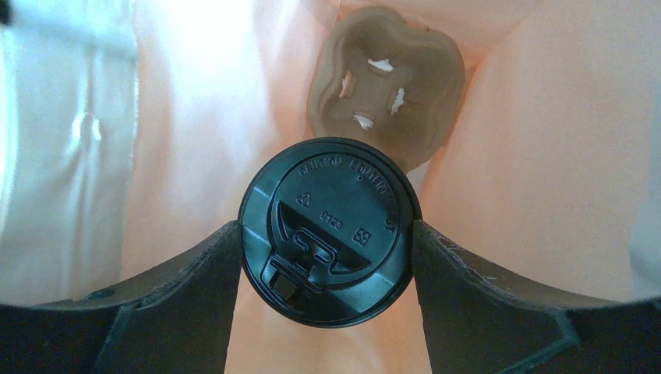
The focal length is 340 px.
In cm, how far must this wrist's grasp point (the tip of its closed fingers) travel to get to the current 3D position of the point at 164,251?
18.2

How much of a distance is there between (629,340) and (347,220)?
99 millimetres

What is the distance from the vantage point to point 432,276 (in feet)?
0.383

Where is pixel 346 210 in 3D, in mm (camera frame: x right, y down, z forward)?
(6, 9, 136)

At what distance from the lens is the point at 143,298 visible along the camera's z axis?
0.225ft

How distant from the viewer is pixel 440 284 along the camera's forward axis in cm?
10.8

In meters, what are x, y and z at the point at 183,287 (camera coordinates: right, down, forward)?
(-0.038, 0.025, 0.084)

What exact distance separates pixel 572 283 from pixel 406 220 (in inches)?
7.51

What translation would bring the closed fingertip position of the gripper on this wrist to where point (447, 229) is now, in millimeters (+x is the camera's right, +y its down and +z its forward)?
(100, 17, 135)

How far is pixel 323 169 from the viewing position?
135mm

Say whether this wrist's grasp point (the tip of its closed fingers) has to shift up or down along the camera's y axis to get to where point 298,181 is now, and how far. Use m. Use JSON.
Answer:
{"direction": "up", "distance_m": 0.021}

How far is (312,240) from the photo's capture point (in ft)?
0.454

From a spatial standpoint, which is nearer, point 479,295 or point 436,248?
point 479,295

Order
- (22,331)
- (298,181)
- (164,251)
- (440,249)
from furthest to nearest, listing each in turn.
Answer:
1. (164,251)
2. (298,181)
3. (440,249)
4. (22,331)

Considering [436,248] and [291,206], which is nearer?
[436,248]

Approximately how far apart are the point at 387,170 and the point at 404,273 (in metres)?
0.042

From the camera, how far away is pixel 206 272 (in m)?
0.100

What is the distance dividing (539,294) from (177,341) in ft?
0.273

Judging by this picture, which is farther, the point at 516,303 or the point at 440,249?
the point at 440,249

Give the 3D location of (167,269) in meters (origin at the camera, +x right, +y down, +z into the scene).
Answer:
(-0.045, 0.022, 0.091)

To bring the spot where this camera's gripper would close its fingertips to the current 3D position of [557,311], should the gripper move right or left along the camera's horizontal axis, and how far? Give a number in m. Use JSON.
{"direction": "right", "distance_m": 0.037}

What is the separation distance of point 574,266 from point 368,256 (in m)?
0.196

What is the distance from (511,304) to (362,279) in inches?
3.00

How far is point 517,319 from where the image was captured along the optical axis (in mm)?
64

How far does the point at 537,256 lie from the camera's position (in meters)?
0.254

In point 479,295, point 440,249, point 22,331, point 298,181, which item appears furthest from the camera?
point 298,181

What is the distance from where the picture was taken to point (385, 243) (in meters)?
0.136
